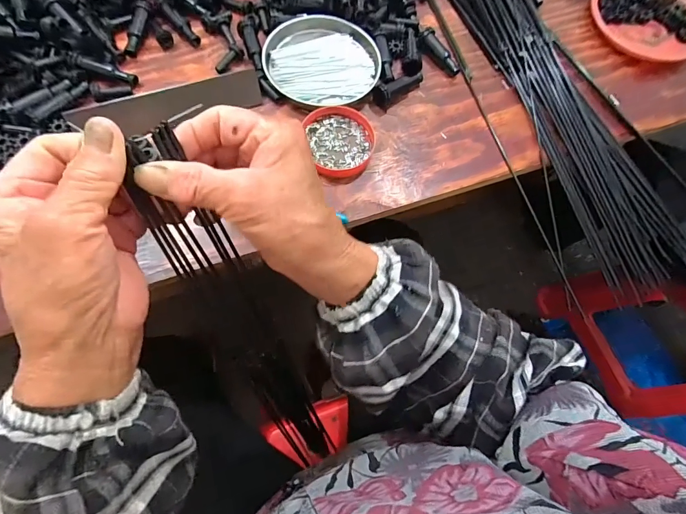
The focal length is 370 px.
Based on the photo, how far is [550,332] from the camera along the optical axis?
44.27 inches

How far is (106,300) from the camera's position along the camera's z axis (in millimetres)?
186

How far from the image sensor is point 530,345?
275 millimetres

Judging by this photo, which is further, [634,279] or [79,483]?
[634,279]

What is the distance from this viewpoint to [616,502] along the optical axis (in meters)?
0.173

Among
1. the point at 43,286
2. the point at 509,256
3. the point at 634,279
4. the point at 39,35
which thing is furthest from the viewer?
the point at 509,256

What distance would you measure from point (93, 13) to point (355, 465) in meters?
0.558

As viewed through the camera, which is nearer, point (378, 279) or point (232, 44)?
point (378, 279)

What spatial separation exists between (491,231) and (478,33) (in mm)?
796

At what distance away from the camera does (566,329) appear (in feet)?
3.509

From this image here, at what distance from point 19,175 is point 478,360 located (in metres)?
0.293

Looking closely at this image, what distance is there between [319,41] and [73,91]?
278 millimetres

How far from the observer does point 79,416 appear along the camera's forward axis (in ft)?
0.622

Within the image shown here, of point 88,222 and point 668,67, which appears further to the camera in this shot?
point 668,67

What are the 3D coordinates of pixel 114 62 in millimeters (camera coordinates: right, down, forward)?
(-256, -220, 420)

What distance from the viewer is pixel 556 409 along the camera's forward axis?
0.244m

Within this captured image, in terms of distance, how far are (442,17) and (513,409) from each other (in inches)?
19.30

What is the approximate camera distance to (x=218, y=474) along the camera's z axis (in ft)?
1.721

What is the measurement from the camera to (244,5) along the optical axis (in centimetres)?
45.2

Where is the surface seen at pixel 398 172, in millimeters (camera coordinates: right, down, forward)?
(62, -94, 410)

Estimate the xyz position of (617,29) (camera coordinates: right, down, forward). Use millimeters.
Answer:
(396, -329, 520)

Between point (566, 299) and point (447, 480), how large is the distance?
0.968m

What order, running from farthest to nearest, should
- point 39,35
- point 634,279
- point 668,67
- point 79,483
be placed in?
1. point 634,279
2. point 668,67
3. point 39,35
4. point 79,483
